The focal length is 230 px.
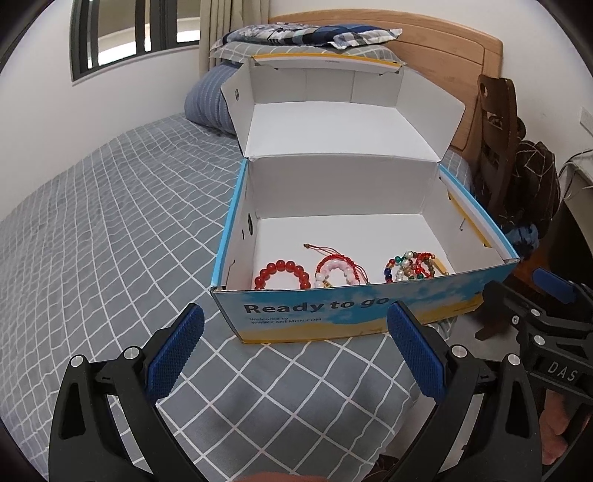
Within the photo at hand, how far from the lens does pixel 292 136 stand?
0.344 metres

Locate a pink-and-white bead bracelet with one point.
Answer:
(337, 272)

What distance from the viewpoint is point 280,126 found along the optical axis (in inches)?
14.42

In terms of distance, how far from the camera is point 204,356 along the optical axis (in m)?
0.219

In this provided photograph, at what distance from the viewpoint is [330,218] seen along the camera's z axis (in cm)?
39.7

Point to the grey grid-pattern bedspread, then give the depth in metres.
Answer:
(111, 230), 0.388 metres

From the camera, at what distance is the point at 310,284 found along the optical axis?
0.986ft

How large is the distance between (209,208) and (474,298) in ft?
1.546

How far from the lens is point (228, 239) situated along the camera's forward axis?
0.202m

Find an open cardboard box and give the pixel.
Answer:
(333, 311)

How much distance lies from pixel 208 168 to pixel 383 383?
624 millimetres

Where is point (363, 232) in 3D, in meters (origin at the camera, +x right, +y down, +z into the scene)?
(0.114, -0.018, 0.370)

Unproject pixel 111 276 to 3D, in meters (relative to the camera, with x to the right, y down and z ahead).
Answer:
(-0.314, 0.056, 0.293)

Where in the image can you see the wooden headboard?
(444, 48)

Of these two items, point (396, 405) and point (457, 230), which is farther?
point (457, 230)

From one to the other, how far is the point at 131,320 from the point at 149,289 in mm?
56

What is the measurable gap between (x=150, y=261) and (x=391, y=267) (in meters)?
0.380

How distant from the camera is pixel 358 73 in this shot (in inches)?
15.06

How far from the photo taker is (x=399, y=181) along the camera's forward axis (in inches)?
13.96

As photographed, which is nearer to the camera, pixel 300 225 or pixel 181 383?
pixel 181 383

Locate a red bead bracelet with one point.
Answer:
[282,274]
